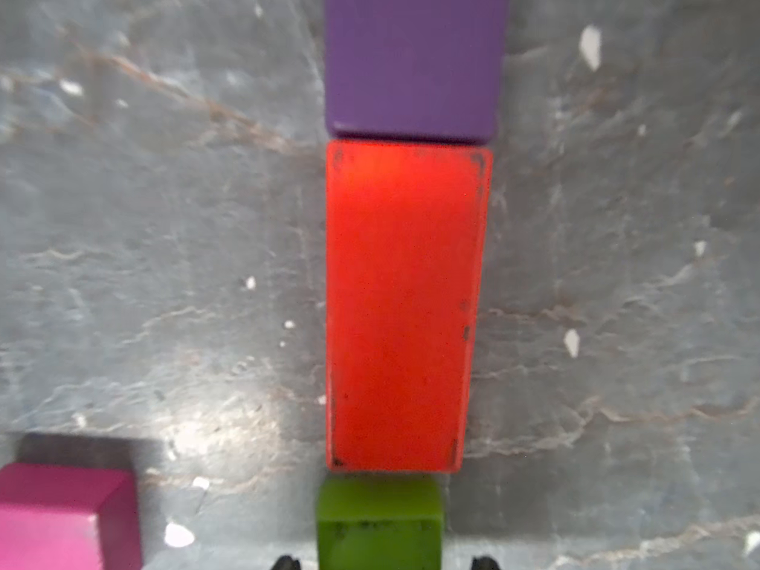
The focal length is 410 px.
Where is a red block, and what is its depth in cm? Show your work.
Pixel: (404, 306)
Edges: (399, 470), (410, 144)
Span in pixels = √((410 - 399)² + (470 - 144)²) = 326 px
True span ≈ 5.9 cm
Distance from the camera = focal length × true span / span in pixels = 410 × 5.9 / 326 = 7.4 cm
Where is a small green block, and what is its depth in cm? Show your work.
Pixel: (379, 550)
Edges: (318, 552), (441, 550)
Span in pixels = √((441 - 318)² + (552 - 550)²) = 123 px
True span ≈ 2.8 cm
Distance from the camera = focal length × true span / span in pixels = 410 × 2.8 / 123 = 9.3 cm
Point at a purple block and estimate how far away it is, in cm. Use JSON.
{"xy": [412, 61], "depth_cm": 6.6}
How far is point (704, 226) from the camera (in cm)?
8.9
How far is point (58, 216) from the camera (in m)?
0.086
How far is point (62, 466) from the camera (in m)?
0.102
